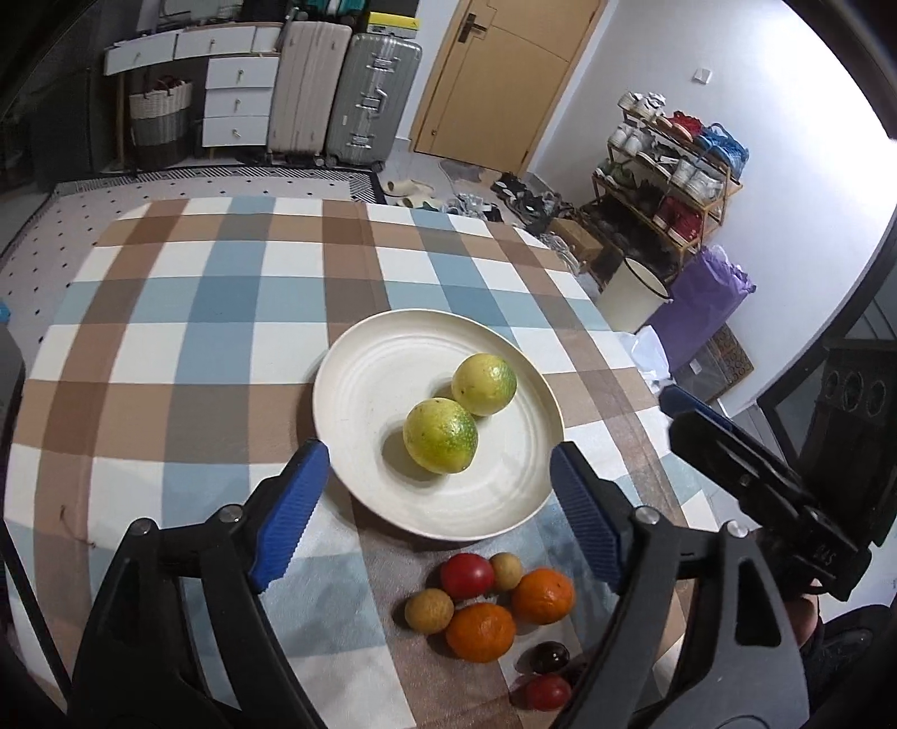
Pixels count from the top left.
[request] Tell me the width of the speckled green fruit located at (440, 434) in the real world. Roughly is fine. Reply in plain English.
[reply] About 0.05 metres.
[request] Which of the speckled green fruit located at (440, 434) and the plate is at the greater distance from the camera? Reply in plain English.
[reply] The farther one is the plate.
[request] Measure how far the speckled green fruit located at (440, 434) and the plate located at (393, 360) are from each other. Roughly is fine. Reply in plain English.
[reply] Looks like 0.10 metres.
